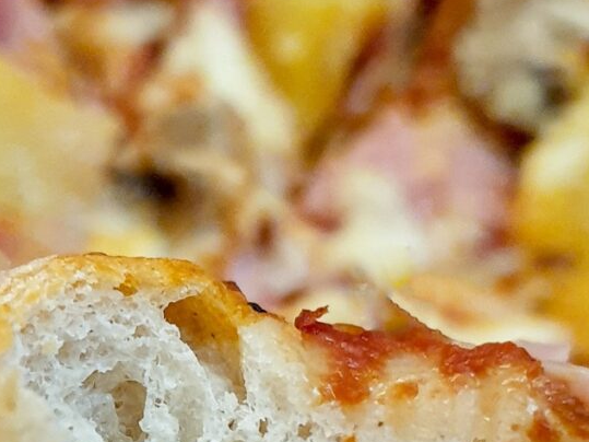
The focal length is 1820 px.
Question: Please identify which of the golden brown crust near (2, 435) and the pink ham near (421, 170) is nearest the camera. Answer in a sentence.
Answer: The nearer one is the golden brown crust.

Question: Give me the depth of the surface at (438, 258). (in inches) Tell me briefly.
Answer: Roughly 7.6 inches.

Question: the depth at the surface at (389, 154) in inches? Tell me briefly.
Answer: Depth: 8.0 inches.

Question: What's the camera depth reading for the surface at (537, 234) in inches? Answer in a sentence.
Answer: I'd say 7.5 inches.

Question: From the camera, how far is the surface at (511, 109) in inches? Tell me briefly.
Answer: Looks like 7.9 inches.

